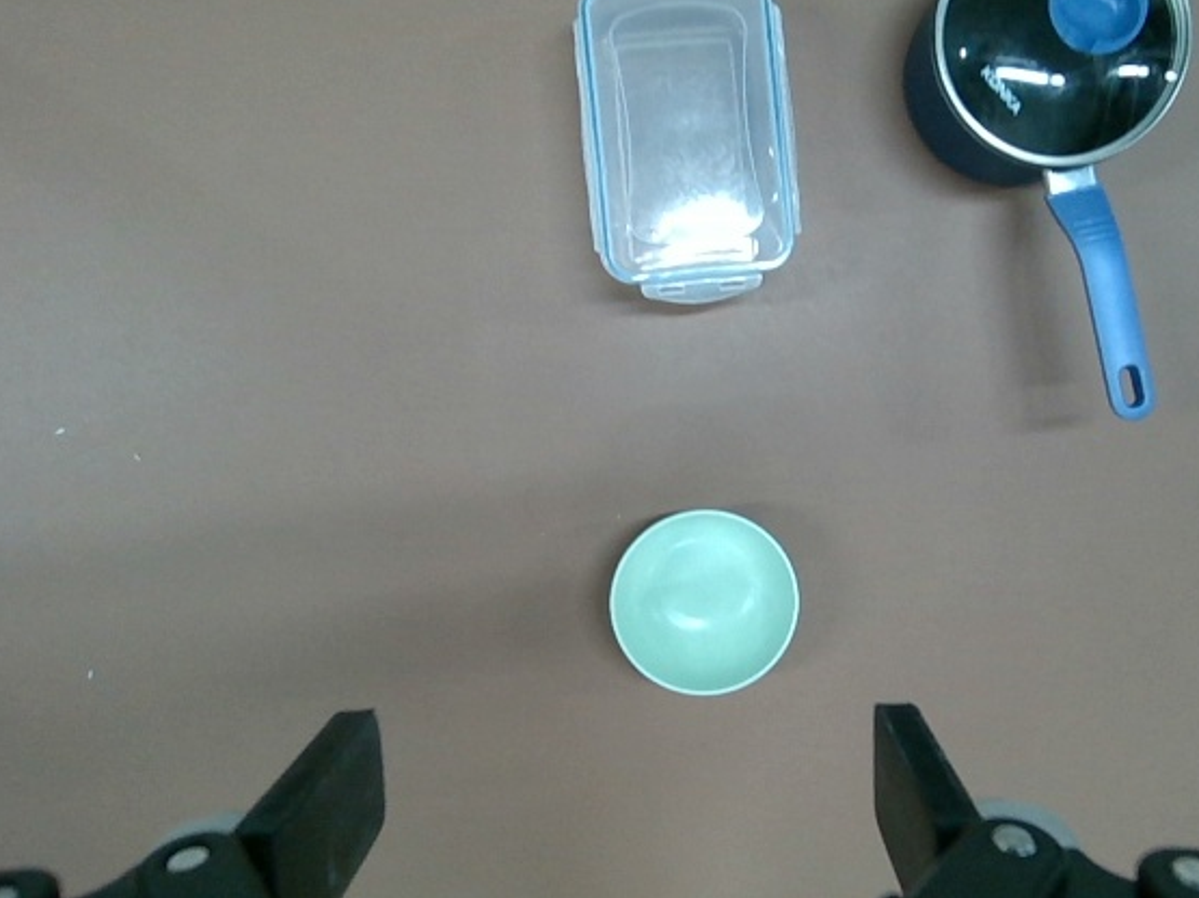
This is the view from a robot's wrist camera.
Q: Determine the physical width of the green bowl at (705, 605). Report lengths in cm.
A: 14.0
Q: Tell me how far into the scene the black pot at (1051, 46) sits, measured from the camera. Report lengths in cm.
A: 57.0
